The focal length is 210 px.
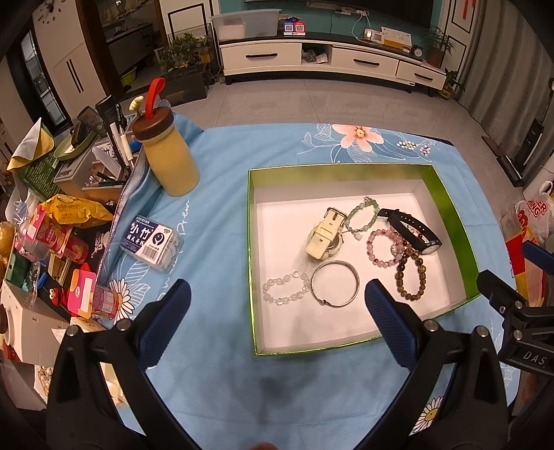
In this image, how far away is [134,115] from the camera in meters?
0.322

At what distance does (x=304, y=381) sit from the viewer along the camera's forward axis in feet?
0.619

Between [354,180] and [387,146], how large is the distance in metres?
0.190

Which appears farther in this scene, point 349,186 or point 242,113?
point 242,113

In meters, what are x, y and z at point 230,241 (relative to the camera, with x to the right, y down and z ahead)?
(-0.063, 0.030, 0.280)

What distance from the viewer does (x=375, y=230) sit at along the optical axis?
0.279 m

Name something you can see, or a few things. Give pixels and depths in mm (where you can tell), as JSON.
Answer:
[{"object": "black watch", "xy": [414, 230], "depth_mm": 277}, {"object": "pale green bracelet", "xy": [362, 216]}, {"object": "green-walled box", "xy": [454, 215], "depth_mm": 216}, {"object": "yellow bottle", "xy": [168, 158], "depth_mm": 268}, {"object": "pink bead bracelet", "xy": [383, 248]}, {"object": "brown bead bracelet", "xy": [410, 273]}]

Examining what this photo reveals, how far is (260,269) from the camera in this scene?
0.260 meters

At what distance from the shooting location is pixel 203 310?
9.20 inches

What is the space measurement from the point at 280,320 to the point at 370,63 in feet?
6.123

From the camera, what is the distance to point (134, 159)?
281mm

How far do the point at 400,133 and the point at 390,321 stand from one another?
0.470 meters

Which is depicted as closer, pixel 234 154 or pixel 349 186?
pixel 349 186

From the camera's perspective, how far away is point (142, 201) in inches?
11.11

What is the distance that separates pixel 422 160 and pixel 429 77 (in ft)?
6.022

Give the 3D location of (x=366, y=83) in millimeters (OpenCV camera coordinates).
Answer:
(783, -1188, 1462)

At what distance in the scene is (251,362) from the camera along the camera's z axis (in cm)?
20.2

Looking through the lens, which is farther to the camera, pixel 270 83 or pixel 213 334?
pixel 270 83
